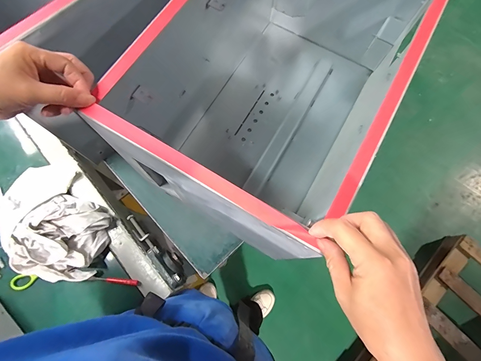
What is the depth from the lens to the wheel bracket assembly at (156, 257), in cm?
57.6
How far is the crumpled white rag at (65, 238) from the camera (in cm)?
51.9
